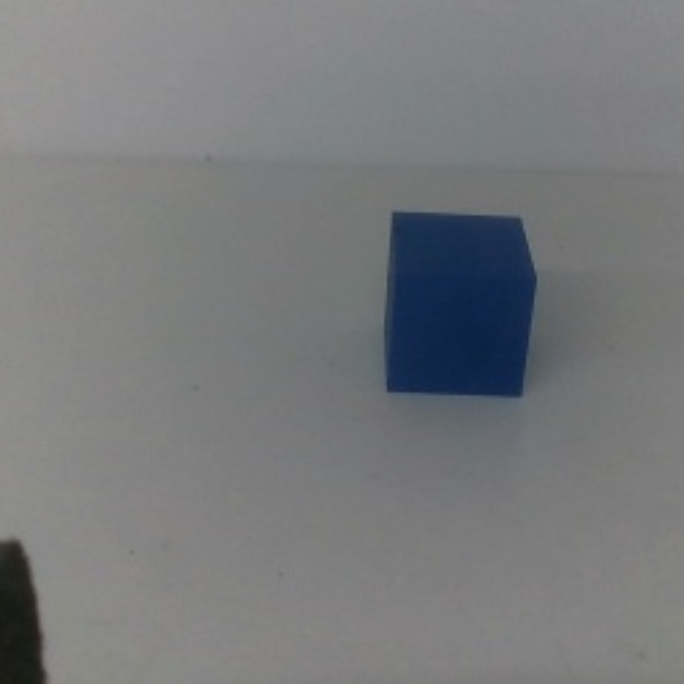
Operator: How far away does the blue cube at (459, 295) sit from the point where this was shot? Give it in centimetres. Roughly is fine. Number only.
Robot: 44
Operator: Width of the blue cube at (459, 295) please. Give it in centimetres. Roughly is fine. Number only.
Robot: 5
